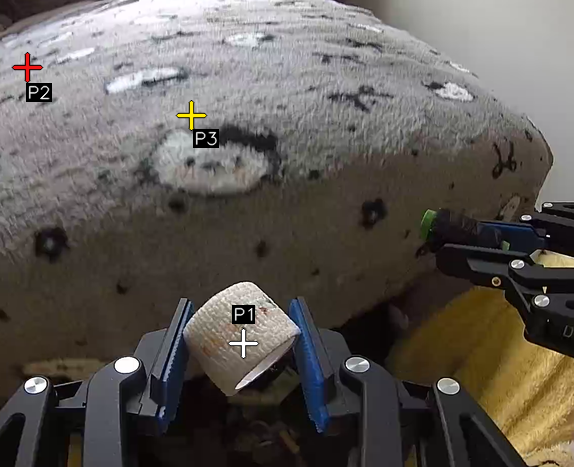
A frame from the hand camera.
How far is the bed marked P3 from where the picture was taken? 9.6 inches
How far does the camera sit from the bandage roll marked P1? 3.5 inches
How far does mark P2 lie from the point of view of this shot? 14.4 inches
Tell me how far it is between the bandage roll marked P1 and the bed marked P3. 8.5 inches
